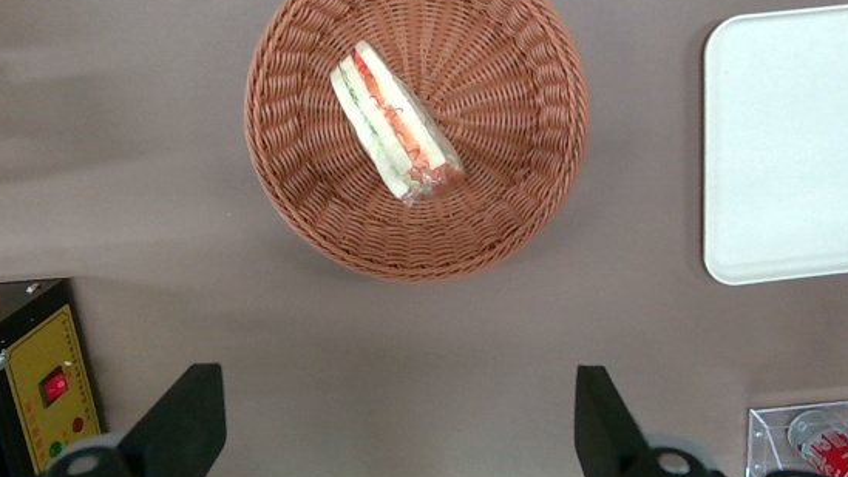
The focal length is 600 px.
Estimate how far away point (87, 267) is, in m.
0.59
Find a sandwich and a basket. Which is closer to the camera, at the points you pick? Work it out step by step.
Sandwich: pixel (396, 122), depth ≈ 47.0 cm
Basket: pixel (308, 67), depth ≈ 53.9 cm
Depths: 47.0 < 53.9
Closer: sandwich
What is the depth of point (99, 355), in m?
0.62
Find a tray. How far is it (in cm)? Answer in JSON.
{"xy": [816, 136], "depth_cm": 57.7}
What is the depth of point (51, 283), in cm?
57.7
